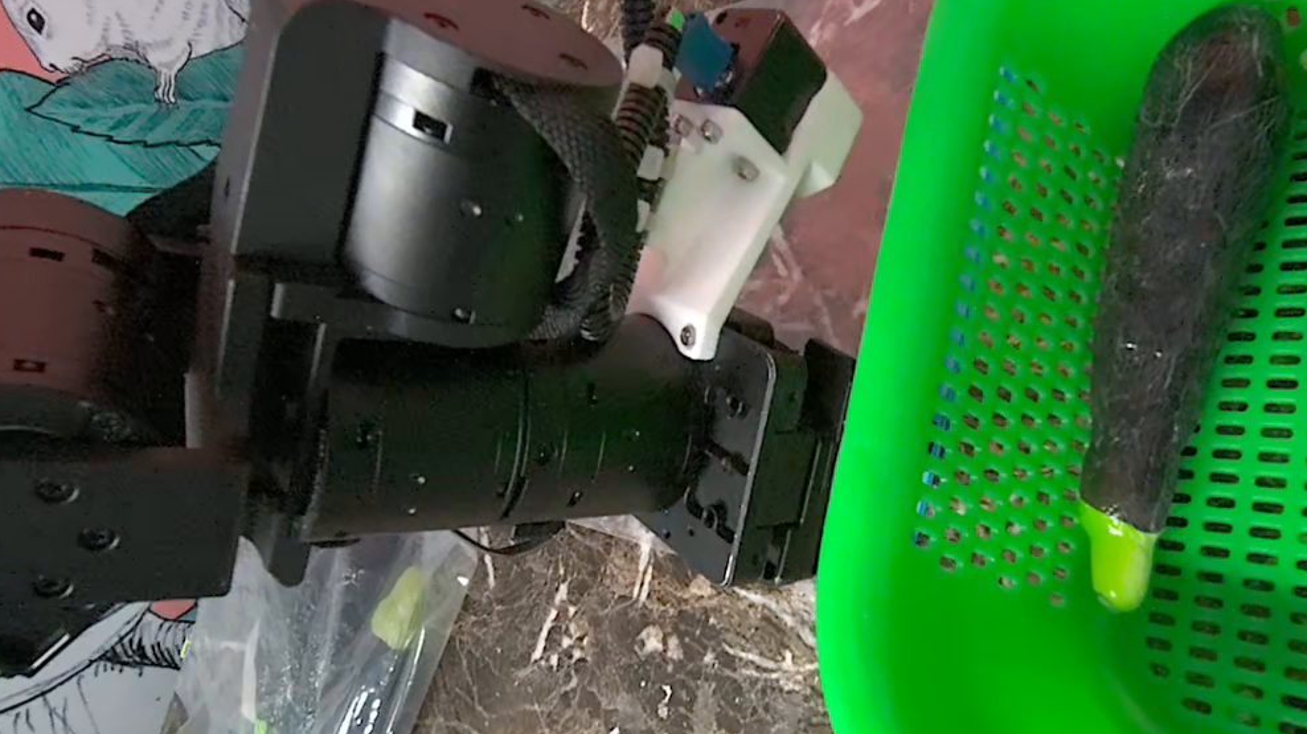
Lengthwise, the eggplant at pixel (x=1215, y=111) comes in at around 6.1in.
